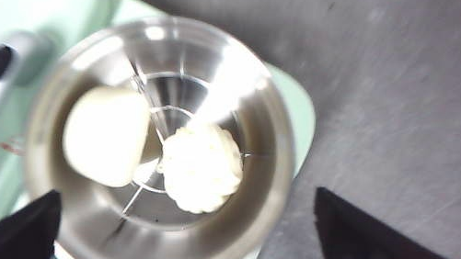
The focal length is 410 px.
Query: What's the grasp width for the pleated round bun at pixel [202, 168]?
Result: 49 millimetres
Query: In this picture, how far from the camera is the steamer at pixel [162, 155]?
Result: 280 millimetres
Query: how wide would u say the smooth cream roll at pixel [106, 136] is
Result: 51 millimetres
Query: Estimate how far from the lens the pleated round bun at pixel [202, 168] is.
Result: 250 millimetres
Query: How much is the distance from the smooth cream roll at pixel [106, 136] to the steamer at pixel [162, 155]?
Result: 44 millimetres
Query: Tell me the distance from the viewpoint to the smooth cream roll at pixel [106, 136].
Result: 255 millimetres
